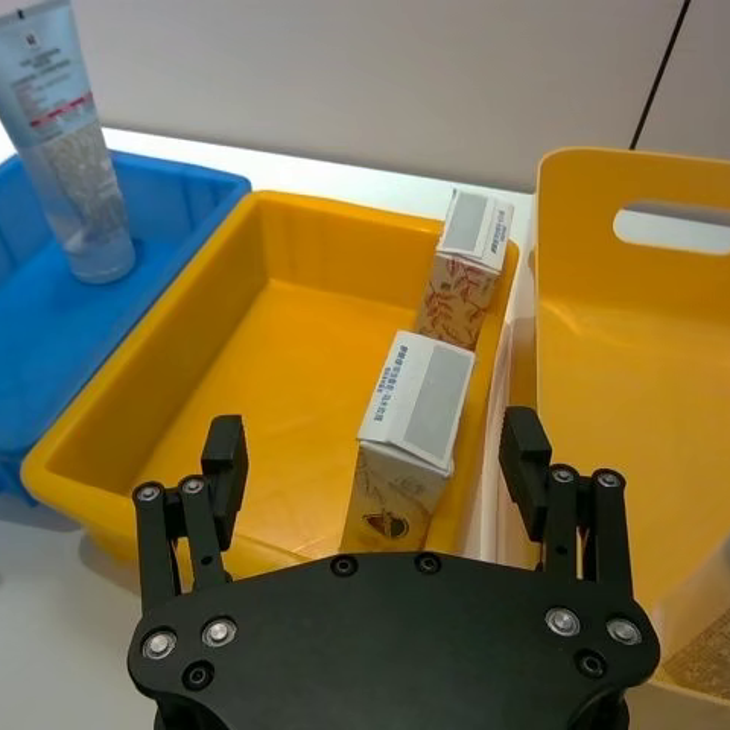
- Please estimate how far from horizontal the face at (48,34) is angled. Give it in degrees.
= 76
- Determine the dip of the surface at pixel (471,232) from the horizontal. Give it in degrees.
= 3
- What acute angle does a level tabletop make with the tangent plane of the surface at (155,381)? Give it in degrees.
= 88
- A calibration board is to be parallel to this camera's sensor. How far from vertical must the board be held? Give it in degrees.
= 47
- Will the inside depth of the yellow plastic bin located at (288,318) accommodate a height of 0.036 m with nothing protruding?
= Yes.
